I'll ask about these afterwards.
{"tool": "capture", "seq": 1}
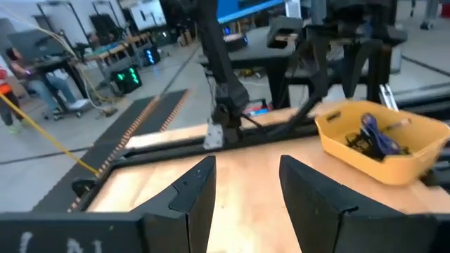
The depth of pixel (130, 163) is 25.9 inches.
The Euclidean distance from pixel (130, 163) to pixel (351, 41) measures 24.0 inches.
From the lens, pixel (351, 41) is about 12.2 inches away.
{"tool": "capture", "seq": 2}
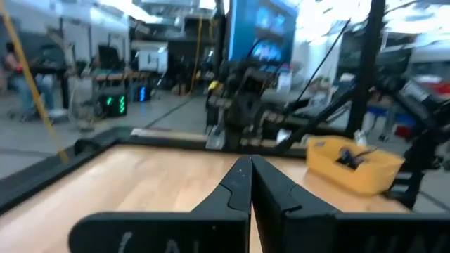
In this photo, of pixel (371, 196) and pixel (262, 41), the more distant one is pixel (262, 41).
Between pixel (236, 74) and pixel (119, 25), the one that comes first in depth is pixel (236, 74).
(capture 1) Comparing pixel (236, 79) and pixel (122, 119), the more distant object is pixel (122, 119).
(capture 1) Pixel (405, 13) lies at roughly 191.2 inches from the camera.
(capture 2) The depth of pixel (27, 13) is 163.5 inches.
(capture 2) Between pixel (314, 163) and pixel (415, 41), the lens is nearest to pixel (314, 163).
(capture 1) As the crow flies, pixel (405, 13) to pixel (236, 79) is 244.9 inches.
